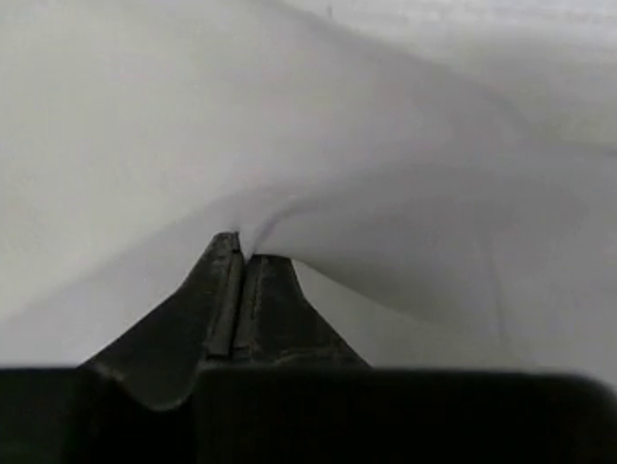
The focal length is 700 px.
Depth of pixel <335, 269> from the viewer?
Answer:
7.9 in.
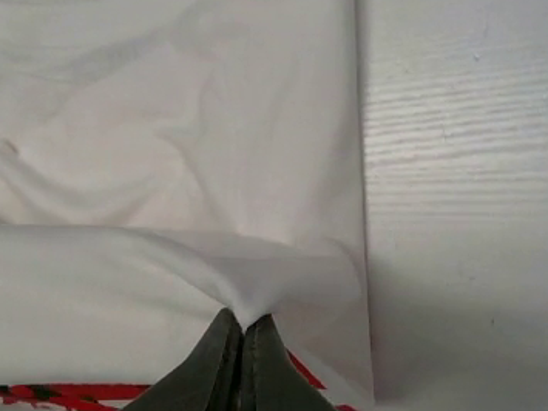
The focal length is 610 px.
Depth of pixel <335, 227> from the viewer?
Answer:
12.4 in.
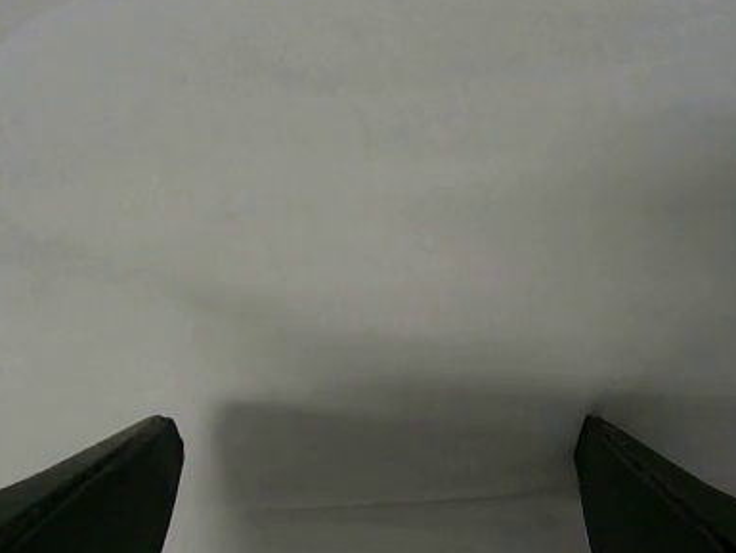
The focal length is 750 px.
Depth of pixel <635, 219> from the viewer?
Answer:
5.2 in.
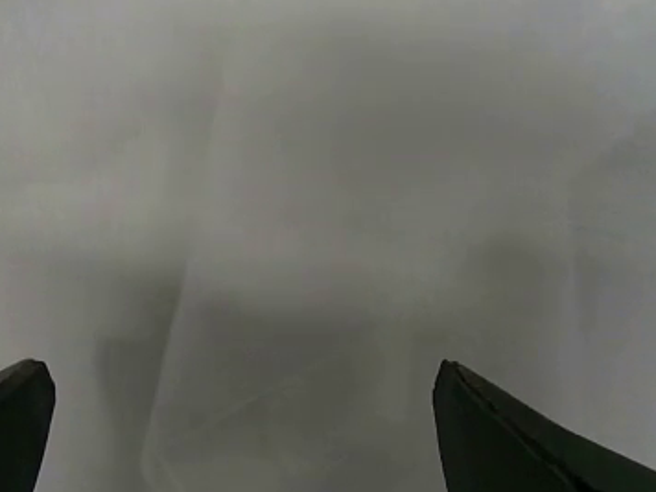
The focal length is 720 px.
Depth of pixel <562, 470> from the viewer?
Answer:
3.5 in.
